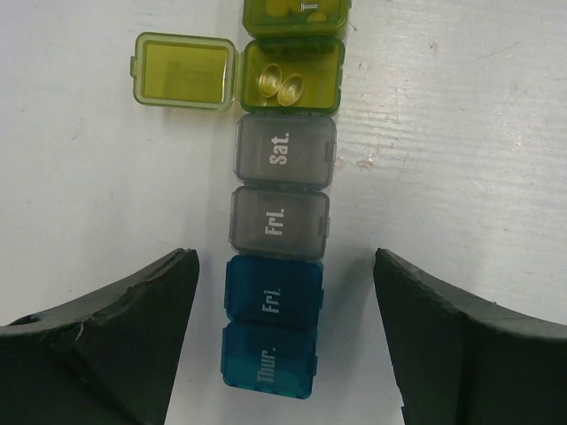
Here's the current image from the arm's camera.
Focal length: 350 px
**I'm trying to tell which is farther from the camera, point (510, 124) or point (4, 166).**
Point (4, 166).

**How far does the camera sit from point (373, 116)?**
0.149 meters.

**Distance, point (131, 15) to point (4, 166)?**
0.108 meters.

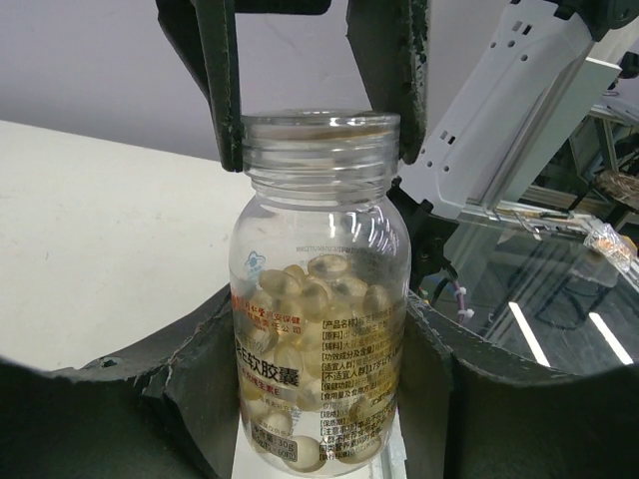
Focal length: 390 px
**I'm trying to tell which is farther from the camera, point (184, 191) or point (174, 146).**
Point (174, 146).

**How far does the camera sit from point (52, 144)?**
0.595 meters.

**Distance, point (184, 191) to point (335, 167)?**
0.532 meters.

